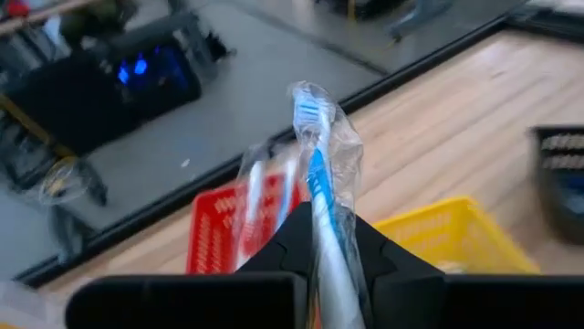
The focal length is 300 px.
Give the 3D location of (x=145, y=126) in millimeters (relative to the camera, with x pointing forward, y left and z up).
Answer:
(2204, 1116, 306)

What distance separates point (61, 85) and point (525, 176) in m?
2.28

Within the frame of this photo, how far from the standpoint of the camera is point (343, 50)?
2.47 meters

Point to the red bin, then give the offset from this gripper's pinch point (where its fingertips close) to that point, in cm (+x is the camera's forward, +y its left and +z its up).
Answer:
[228, 228], offset (21.4, 8.2, -4.7)

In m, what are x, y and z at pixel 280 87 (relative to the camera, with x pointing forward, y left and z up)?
(2.246, 0.105, 0.608)

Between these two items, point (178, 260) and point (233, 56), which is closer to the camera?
point (178, 260)

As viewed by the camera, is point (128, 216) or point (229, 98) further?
point (229, 98)

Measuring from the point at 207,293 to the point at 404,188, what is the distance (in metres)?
0.33

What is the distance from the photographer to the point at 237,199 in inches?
12.03

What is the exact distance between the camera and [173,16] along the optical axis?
226.0cm

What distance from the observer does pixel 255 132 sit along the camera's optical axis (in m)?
1.90

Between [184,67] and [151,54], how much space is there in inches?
9.44

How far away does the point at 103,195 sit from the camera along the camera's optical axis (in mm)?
1687

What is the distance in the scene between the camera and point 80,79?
72.68 inches

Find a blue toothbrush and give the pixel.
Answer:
(313, 156)

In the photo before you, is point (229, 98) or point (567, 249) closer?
point (567, 249)

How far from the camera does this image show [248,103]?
7.077ft

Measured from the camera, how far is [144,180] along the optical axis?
1.76 meters

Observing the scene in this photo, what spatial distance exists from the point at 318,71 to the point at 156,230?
2.14m
